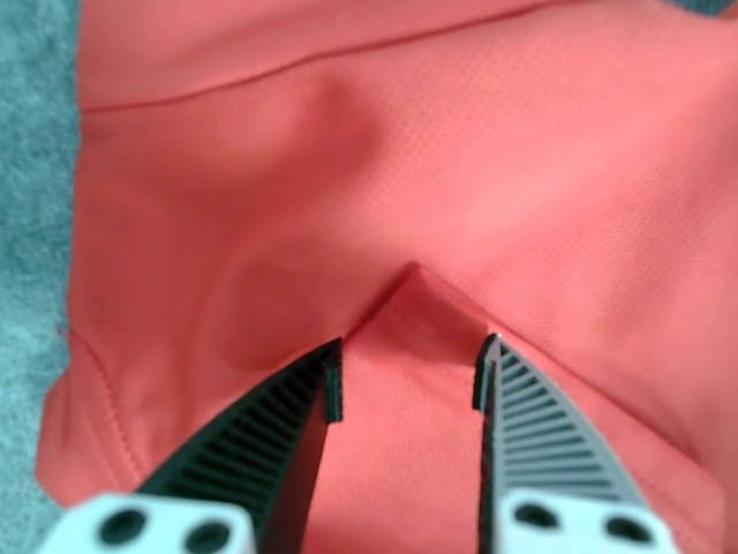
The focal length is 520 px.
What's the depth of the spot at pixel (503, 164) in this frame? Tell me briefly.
Approximately 12.3 centimeters.
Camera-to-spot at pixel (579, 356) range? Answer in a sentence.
The camera is 14.0 centimeters from the spot at pixel (579, 356).
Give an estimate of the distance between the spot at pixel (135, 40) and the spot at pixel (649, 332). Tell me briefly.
Around 14.7 centimeters, point to point.
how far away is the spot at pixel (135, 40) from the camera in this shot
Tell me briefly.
12.1 centimeters or so.
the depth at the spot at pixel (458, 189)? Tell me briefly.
About 12.4 centimeters from the camera.
